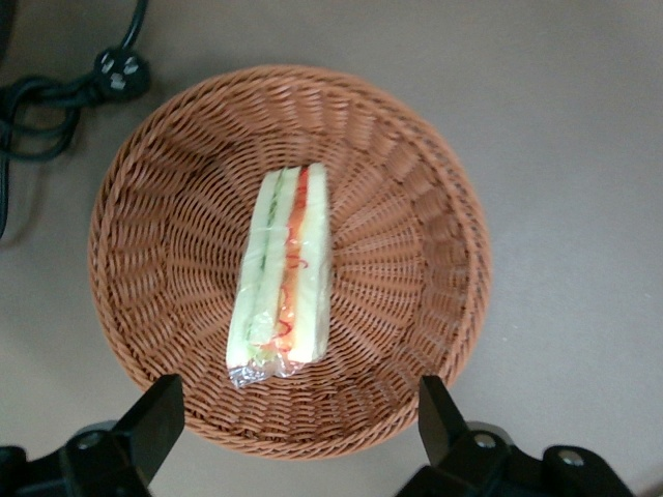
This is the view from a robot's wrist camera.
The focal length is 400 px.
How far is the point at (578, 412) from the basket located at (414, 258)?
Approximately 20.9 centimeters
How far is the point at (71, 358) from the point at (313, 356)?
Approximately 26.1 centimeters
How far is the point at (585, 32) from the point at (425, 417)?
Approximately 31.9 centimeters
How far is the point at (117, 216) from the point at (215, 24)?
Approximately 16.7 centimeters
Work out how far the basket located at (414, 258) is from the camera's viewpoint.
Approximately 32.3 centimeters
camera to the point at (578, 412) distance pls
Approximately 35.6 centimeters
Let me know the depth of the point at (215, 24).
Approximately 31.2 centimeters
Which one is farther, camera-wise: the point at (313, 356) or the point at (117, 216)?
The point at (117, 216)
